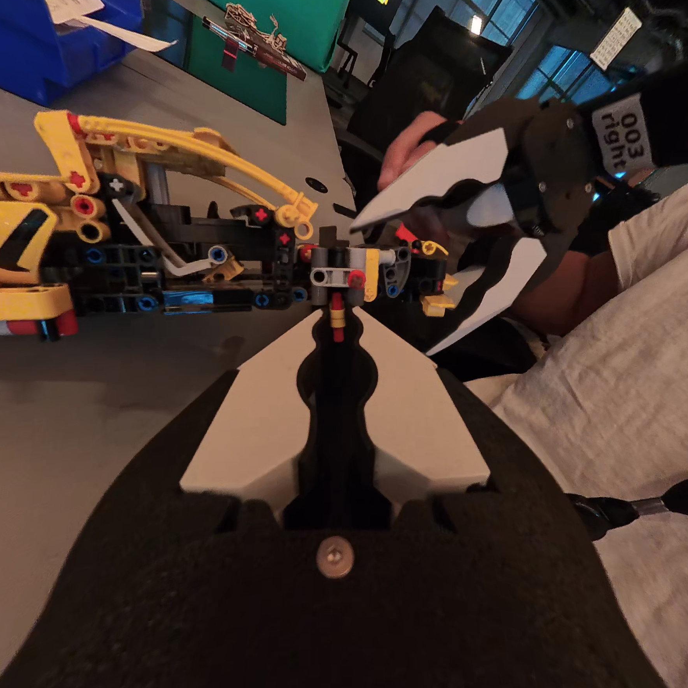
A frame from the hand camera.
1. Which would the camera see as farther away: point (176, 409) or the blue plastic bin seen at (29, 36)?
blue plastic bin seen at (29, 36)
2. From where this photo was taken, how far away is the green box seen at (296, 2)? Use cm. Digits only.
89.2
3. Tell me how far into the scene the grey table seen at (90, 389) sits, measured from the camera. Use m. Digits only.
0.155
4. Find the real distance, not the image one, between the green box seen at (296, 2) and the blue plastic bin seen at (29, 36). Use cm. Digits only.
101.8
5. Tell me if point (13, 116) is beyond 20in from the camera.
no
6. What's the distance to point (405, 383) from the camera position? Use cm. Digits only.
9.0
